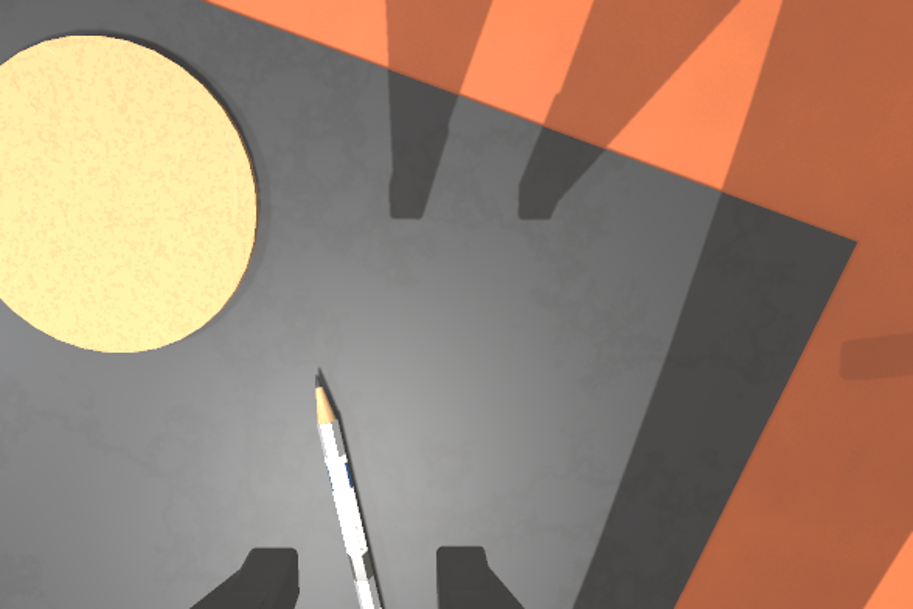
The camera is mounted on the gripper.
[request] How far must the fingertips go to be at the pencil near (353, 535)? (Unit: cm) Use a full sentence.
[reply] Measured from the fingertips, the pencil near (353, 535) is 12.2 centimetres away.
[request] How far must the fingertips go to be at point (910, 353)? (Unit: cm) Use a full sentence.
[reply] Measured from the fingertips, point (910, 353) is 21.0 centimetres away.
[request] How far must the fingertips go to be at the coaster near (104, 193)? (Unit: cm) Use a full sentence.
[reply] Measured from the fingertips, the coaster near (104, 193) is 16.3 centimetres away.
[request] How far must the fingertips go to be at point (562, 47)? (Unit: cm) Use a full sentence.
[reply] Measured from the fingertips, point (562, 47) is 17.1 centimetres away.
